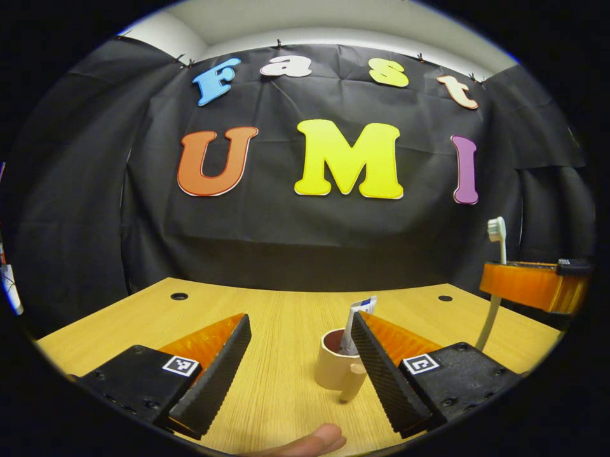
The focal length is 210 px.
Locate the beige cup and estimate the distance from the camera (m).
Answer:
(337, 368), 0.174 m

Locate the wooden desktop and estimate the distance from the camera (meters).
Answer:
(280, 330), 0.343 meters

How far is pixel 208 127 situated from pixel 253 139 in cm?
19.2

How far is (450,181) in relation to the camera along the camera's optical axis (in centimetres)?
58.0

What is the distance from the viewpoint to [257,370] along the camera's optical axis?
21.7 cm

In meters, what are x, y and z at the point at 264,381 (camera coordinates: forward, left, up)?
(0.195, 0.055, -0.233)

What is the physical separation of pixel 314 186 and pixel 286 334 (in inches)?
17.43

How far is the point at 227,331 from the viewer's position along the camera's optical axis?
0.348 feet

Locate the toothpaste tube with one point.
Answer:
(349, 337)

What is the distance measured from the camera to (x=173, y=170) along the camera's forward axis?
0.558 metres

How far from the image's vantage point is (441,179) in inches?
22.81

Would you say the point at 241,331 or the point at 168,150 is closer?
the point at 241,331

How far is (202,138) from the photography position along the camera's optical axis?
572 mm

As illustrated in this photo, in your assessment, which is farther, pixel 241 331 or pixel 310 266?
pixel 310 266

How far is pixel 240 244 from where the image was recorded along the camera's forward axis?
56.6cm

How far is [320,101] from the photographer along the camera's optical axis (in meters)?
0.579

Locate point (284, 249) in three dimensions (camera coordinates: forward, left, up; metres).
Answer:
(0.568, 0.058, -0.068)

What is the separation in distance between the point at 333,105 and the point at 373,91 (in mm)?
205

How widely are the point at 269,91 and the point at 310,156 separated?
371 millimetres
